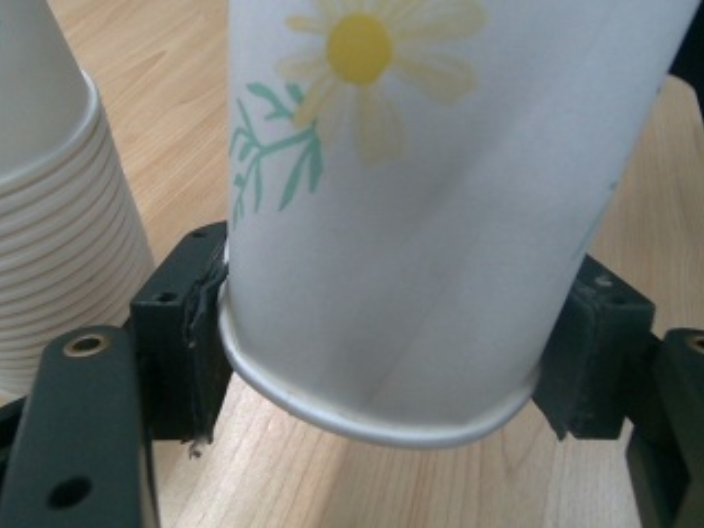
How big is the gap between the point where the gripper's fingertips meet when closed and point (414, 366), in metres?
0.044

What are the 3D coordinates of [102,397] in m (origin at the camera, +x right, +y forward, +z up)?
(-0.032, 0.061, -0.017)

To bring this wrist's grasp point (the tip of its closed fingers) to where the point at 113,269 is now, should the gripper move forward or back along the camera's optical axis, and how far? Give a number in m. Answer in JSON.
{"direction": "forward", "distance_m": 0.037}

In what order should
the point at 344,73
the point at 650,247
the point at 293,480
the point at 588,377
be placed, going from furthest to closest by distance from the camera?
the point at 650,247
the point at 293,480
the point at 588,377
the point at 344,73

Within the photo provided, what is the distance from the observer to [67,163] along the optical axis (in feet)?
0.389

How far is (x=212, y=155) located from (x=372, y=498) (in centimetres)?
20.2

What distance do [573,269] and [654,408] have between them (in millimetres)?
25

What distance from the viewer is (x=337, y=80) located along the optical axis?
0.172ft

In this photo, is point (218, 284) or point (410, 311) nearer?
point (410, 311)

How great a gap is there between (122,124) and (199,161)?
0.063 m

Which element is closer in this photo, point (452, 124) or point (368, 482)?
point (452, 124)

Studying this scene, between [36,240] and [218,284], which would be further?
[36,240]

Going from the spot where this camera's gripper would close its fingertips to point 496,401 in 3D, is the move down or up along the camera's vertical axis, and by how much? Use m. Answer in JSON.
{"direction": "down", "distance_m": 0.021}

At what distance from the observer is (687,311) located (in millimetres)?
226

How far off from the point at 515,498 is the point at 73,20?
0.440m

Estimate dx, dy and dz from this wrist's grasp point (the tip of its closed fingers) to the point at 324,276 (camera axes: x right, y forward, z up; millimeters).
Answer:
(-11, -48, 0)

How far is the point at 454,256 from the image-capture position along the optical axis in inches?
2.39

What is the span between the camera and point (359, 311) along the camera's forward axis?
0.066m

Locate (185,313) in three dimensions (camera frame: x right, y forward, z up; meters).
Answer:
(-0.027, 0.076, -0.008)

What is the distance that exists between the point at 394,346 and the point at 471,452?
0.125 m

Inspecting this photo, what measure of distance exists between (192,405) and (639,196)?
285mm

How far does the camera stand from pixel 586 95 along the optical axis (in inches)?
2.06

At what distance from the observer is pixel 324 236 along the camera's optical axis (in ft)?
0.202

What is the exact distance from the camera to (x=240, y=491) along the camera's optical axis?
0.158 metres

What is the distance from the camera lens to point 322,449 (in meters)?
0.169

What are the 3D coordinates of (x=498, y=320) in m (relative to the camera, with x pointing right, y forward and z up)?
(0.020, 0.067, -0.008)

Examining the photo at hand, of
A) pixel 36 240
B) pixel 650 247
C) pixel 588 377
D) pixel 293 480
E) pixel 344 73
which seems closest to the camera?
pixel 344 73
